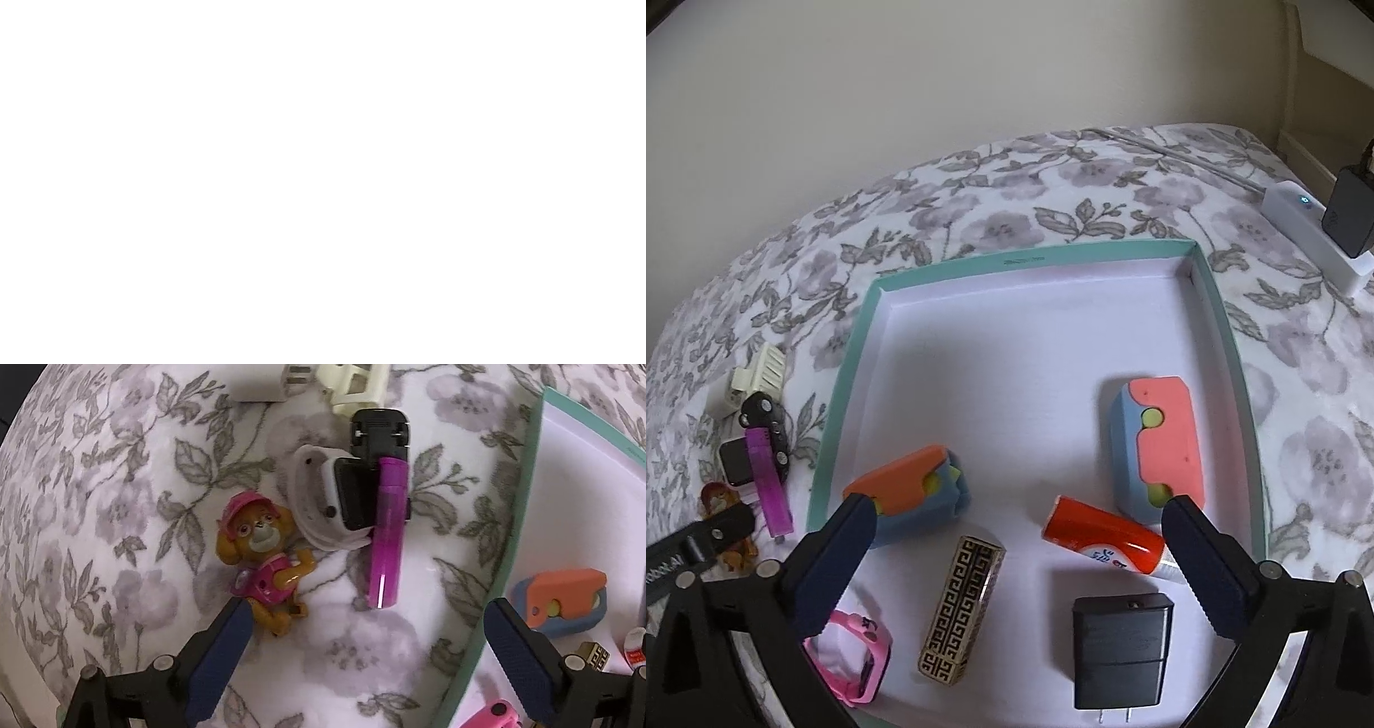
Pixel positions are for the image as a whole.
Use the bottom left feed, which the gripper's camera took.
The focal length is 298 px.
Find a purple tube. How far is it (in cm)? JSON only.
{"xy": [386, 532], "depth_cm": 15.3}
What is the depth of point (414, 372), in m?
0.217
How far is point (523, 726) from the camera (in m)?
0.138
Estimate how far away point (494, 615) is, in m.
0.101
